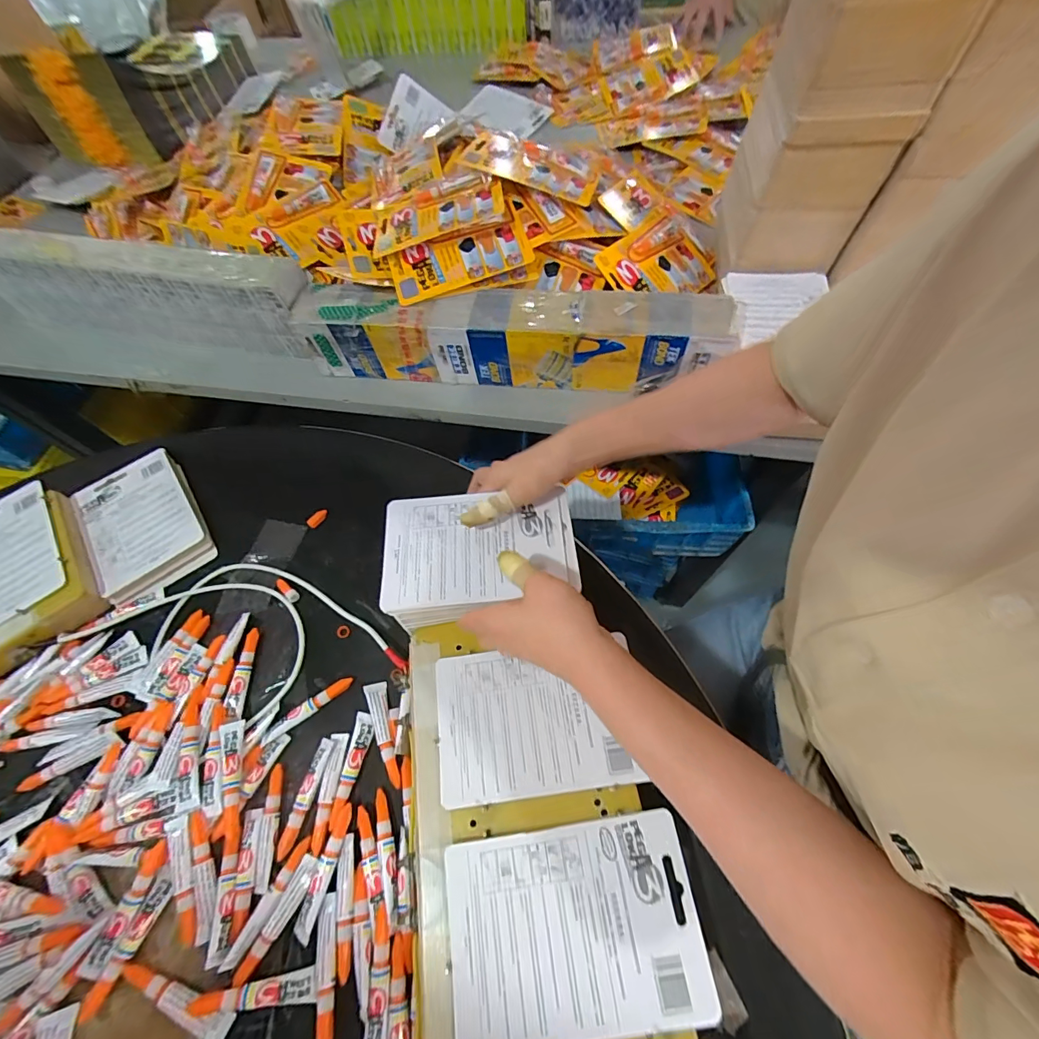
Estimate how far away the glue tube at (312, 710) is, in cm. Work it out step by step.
Edges: (261, 741), (353, 678)
Physical size ≈ 10.2 cm
Size in the image = sqrt((353 - 261)^2 + (741 - 678)^2) = 112 px
Focal length ≈ 450 px
Depth = focal length * physical size / size in the image = 450 * 10.2 / 112 = 41.0 cm
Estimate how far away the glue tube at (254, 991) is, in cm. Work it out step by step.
Edges: (188, 1005), (316, 991)
Physical size ≈ 9.1 cm
Size in the image = sqrt((316 - 188)^2 + (1005 - 991)^2) = 129 px
Depth = focal length * physical size / size in the image = 450 * 9.1 / 129 = 31.7 cm
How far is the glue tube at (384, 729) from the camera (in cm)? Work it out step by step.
Edges: (378, 682), (396, 788)
Physical size ≈ 9.4 cm
Size in the image = sqrt((396 - 378)^2 + (788 - 682)^2) = 108 px
Depth = focal length * physical size / size in the image = 450 * 9.4 / 108 = 39.2 cm
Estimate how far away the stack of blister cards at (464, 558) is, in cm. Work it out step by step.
Edges: (381, 568), (575, 547)
Physical size ≈ 18.2 cm
Size in the image = sqrt((575 - 381)^2 + (568 - 547)^2) = 195 px
Depth = focal length * physical size / size in the image = 450 * 18.2 / 195 = 42.0 cm
